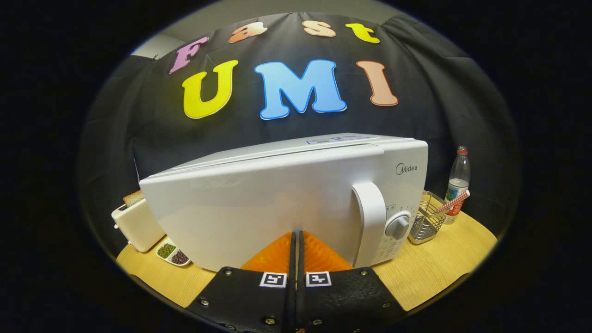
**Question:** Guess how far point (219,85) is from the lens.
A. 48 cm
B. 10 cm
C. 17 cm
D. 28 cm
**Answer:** A.

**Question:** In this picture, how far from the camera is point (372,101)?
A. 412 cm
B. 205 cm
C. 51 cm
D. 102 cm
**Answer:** C.

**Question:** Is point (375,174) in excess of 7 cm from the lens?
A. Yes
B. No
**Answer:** A.

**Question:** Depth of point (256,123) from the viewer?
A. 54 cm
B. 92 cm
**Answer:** A.

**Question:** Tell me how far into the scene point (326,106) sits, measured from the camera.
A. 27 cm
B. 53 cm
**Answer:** B.

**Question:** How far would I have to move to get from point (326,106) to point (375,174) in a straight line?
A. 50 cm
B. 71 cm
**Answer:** A.

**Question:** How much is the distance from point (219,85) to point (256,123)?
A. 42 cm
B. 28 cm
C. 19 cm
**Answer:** B.

